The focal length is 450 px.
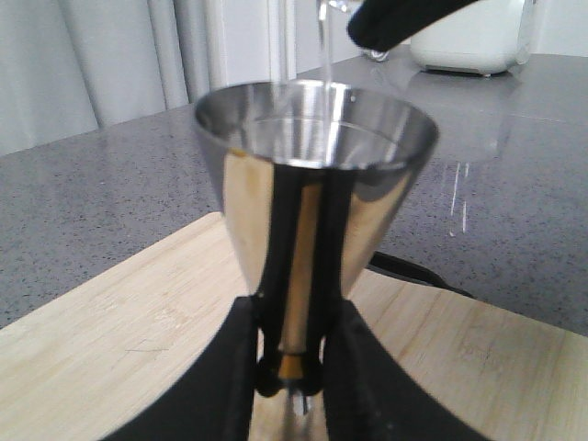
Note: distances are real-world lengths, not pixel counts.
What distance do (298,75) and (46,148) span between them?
1.635ft

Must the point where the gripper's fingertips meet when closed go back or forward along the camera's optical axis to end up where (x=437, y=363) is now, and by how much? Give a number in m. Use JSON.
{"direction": "forward", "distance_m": 0.090}

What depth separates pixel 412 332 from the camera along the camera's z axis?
22.4 centimetres

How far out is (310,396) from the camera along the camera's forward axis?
8.7 centimetres

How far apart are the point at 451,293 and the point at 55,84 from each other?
50.6cm

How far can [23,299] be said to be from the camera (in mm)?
280

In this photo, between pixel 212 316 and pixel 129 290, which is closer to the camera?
pixel 212 316

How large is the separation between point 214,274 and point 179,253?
0.035 meters

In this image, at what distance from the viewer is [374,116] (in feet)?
0.377

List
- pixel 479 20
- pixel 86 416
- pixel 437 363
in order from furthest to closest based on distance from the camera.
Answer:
1. pixel 479 20
2. pixel 437 363
3. pixel 86 416

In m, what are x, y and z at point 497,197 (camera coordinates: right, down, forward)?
(0.178, -0.003, 0.399)

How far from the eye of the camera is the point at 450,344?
0.713 feet

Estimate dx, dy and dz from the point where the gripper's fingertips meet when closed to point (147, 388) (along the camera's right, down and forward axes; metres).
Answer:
(-0.063, 0.047, 0.081)

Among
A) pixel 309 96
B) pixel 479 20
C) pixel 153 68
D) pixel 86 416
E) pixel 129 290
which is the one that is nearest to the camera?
pixel 309 96

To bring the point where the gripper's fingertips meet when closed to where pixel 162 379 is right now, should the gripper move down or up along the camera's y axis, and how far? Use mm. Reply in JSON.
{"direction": "down", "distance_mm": 45}

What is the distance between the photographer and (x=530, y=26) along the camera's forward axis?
84.3cm

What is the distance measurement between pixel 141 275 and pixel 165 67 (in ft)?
1.550

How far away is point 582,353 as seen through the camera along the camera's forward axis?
211mm

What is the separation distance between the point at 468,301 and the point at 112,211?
288 millimetres

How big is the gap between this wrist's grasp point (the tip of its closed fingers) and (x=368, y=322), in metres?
0.124

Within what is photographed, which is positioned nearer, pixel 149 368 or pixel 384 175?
pixel 384 175

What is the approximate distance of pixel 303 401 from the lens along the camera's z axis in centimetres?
9.5

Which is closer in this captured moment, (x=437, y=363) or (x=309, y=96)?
(x=309, y=96)

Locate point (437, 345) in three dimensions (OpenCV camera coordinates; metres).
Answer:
(0.068, 0.068, 0.216)

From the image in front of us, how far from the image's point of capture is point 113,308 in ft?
0.799

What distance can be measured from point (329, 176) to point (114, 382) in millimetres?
176

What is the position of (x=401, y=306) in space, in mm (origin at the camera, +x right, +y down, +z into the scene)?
(57, 56, 242)
